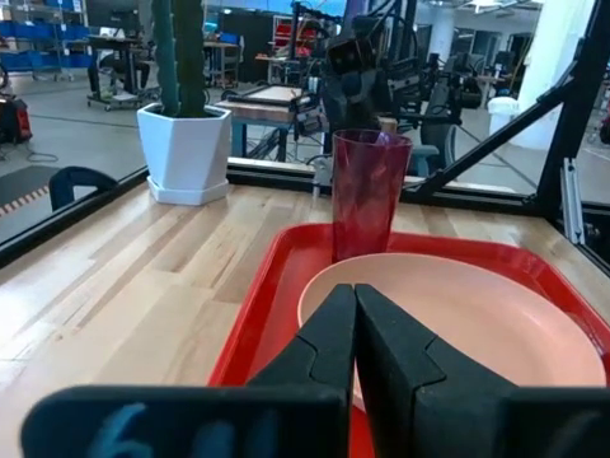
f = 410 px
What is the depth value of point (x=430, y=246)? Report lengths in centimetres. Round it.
56 centimetres
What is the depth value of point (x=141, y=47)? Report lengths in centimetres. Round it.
505 centimetres
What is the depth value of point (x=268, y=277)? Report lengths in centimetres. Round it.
45 centimetres
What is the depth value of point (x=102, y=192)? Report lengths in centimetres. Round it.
65 centimetres
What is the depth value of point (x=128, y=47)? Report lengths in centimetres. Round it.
495 centimetres
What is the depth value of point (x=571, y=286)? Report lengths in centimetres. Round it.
47 centimetres
